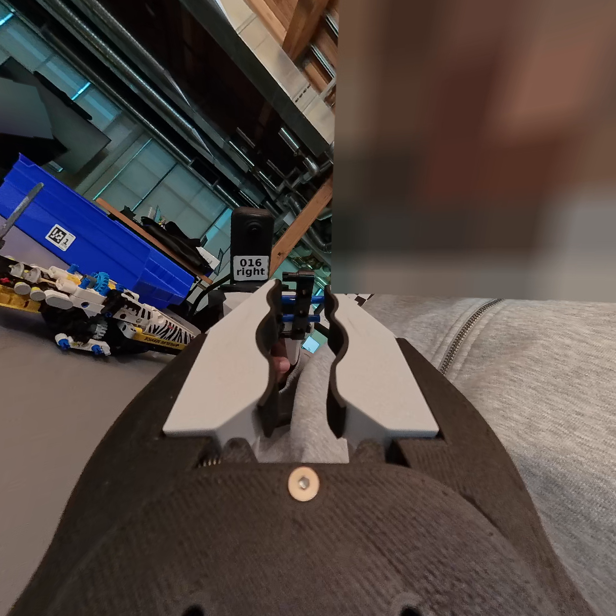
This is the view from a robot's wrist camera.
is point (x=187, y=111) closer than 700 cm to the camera yes
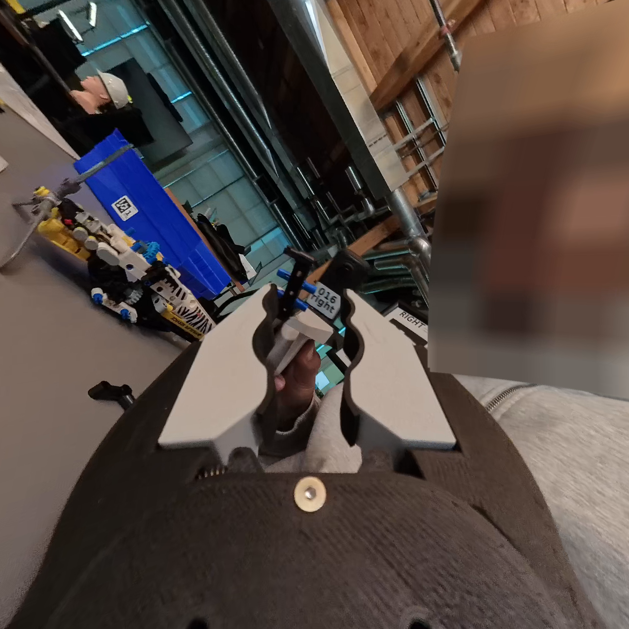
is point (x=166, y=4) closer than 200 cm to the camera no
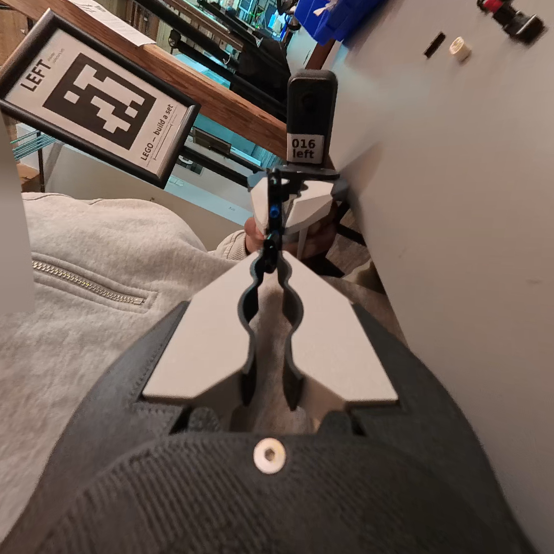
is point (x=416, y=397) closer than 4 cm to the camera no
